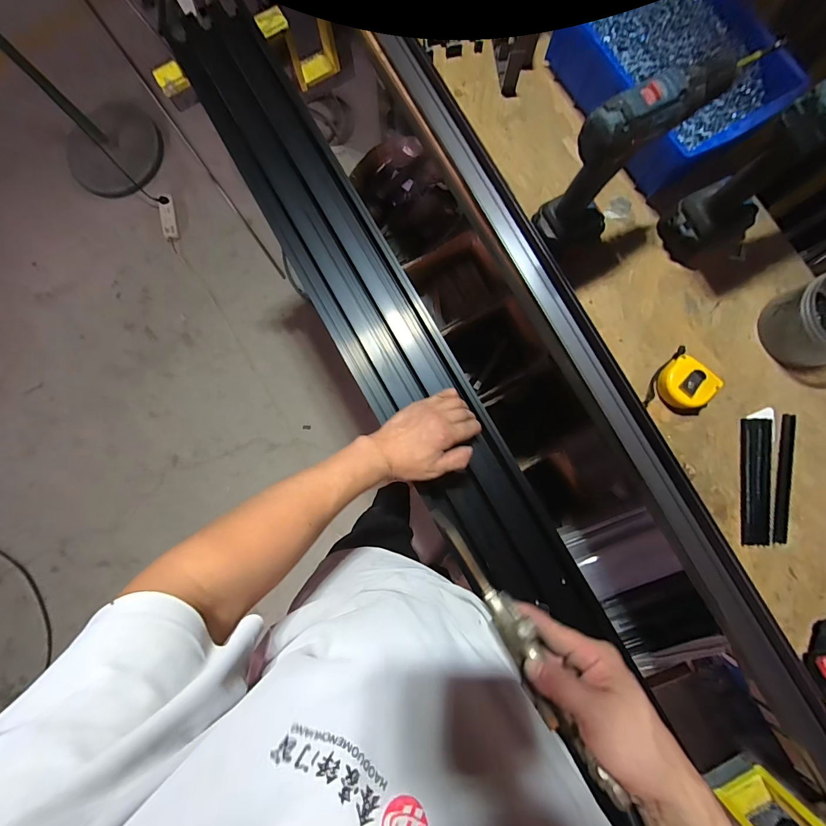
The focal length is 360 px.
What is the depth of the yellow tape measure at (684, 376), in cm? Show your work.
Opposite edges: (692, 356), (647, 407)
Actual size ~ 9.4 cm
Size in pixels = sqrt((692 - 647)**2 + (407 - 356)**2) = 68 px
Depth = focal length * actual size / size in pixels = 360 * 9.4 / 68 = 49.8 cm
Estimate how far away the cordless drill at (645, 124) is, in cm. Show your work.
Opposite edges: (729, 50), (545, 243)
Actual size ~ 32.3 cm
Size in pixels = sqrt((729 - 545)**2 + (243 - 50)**2) = 267 px
Depth = focal length * actual size / size in pixels = 360 * 32.3 / 267 = 43.6 cm
